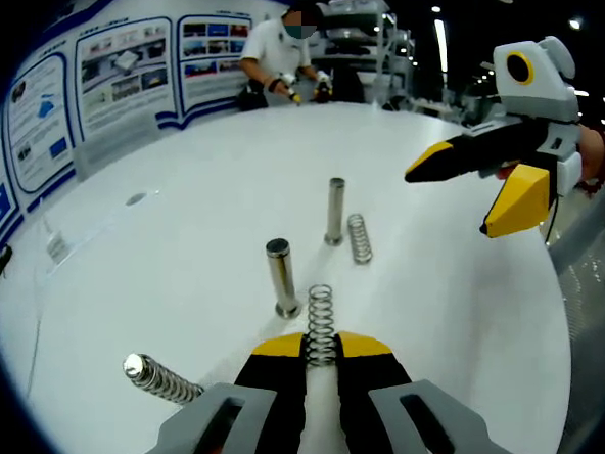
**Question:** I'd like the distance from the camera to point (478,260). Use a full sentence.
**Answer:** Seen from the camera, point (478,260) lies at a depth of 15.9 cm.

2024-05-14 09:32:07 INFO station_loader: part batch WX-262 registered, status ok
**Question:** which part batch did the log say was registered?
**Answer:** the log says batch WX-262 was registered.

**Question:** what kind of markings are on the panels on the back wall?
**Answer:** they have printed pictures and text inside blue borders.

**Question:** Give an estimate of the distance between the table at pixel (189,246) and point (439,299). Use a full sentence.
**Answer:** As the crow flies, the table at pixel (189,246) to point (439,299) is 22.2 cm.

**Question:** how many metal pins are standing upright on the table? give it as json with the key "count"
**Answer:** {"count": 2}

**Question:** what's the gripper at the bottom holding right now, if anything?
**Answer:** it's holding a small silver coil spring between its fingertips.

